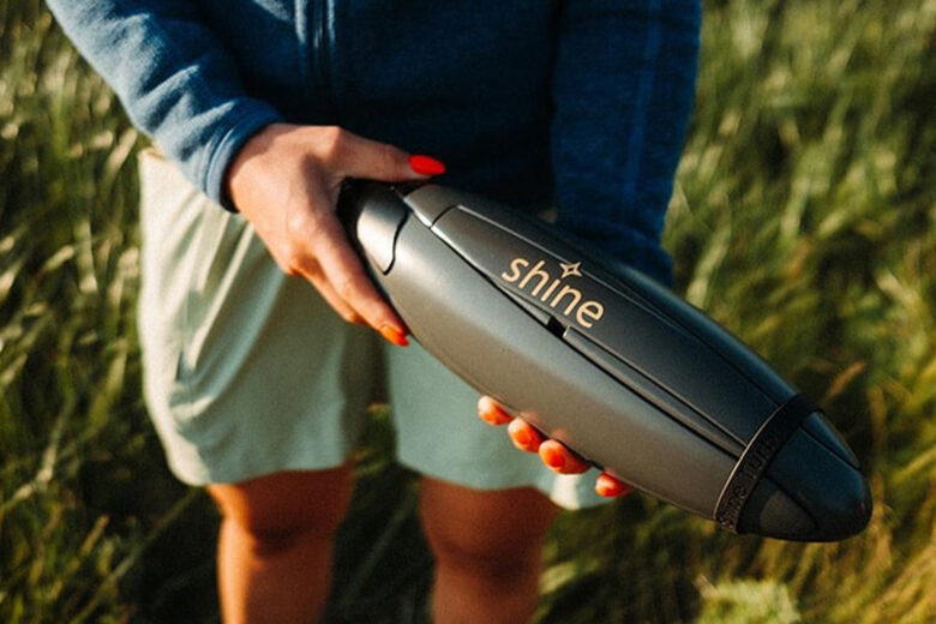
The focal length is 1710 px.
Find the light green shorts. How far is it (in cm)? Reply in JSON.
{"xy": [287, 364], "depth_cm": 123.4}
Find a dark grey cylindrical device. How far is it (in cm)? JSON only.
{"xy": [606, 361], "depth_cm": 100.5}
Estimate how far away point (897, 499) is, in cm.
151.4
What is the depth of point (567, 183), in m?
1.14
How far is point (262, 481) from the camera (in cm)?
127.0
